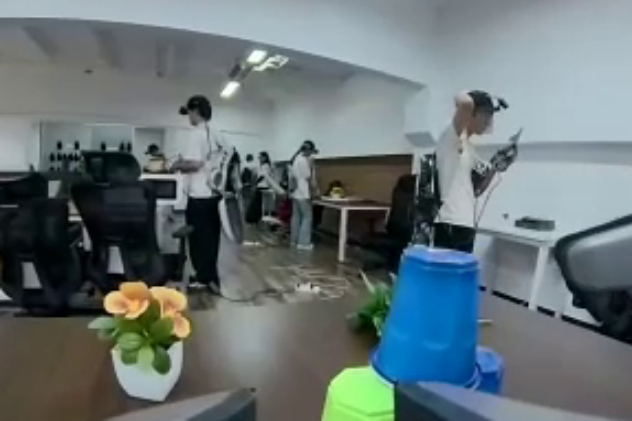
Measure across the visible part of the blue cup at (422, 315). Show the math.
Physical size ≈ 5.0 cm
Edges: (390, 314), (476, 317)
Size in pixels = √((476 - 390)² + (317 - 314)²) = 86 px
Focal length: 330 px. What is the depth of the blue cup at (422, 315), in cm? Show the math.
Depth = focal length × physical size / size in pixels = 330 × 5.0 / 86 = 19.2 cm
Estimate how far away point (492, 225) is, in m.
2.724
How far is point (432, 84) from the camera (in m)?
3.288
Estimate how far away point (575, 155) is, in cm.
217.6
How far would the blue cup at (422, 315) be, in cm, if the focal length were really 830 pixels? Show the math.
Depth = focal length × physical size / size in pixels = 830 × 5.0 / 86 = 48.3 cm
